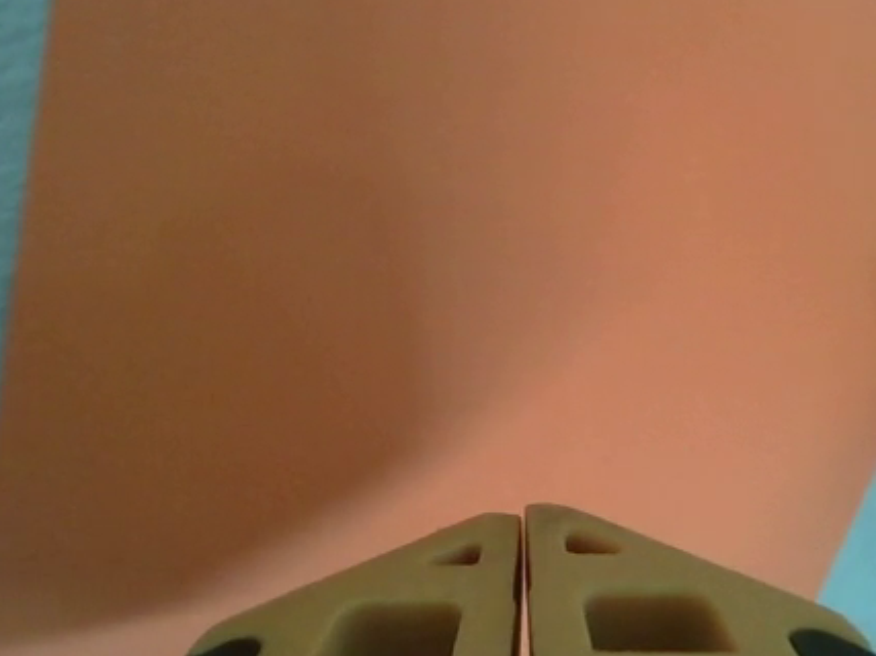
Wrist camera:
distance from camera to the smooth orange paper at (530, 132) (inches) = 4
